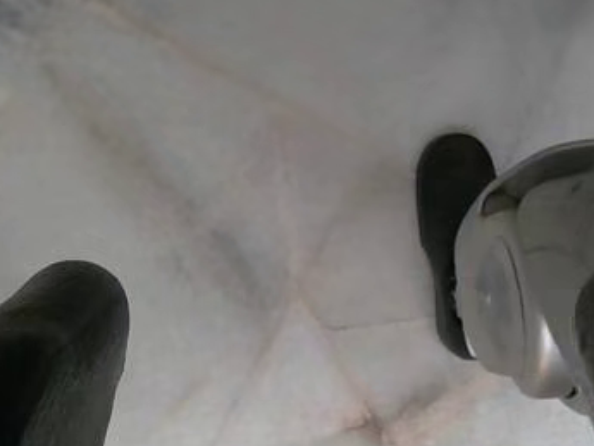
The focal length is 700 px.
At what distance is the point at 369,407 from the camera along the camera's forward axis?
60.4 centimetres

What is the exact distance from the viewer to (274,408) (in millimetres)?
609

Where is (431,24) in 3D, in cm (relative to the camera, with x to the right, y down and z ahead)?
(10.9, -16.0, 57.4)

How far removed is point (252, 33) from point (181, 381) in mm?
301

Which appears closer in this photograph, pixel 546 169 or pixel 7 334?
pixel 7 334

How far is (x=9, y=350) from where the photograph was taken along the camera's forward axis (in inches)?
2.94

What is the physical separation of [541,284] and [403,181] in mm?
361

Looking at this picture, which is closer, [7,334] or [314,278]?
[7,334]

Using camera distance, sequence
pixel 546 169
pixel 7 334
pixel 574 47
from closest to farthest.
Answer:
pixel 7 334 → pixel 546 169 → pixel 574 47

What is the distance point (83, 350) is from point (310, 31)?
0.52m

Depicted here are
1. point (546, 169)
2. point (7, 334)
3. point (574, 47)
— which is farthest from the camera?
point (574, 47)

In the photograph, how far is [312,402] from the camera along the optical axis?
0.61m

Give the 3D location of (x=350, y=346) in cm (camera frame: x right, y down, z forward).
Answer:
(4.6, 10.7, 60.1)

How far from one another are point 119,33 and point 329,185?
211mm

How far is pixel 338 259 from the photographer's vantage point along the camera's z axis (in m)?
0.59

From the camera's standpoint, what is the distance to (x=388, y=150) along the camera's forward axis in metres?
0.58

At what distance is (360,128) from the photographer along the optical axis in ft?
1.91

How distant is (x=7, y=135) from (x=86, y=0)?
0.13m

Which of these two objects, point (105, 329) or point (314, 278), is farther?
point (314, 278)

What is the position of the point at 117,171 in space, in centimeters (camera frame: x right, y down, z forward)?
(-15.0, -4.3, 59.5)

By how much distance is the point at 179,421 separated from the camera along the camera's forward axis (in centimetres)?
61.4

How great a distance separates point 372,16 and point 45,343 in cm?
53.6

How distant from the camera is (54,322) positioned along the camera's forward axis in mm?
82
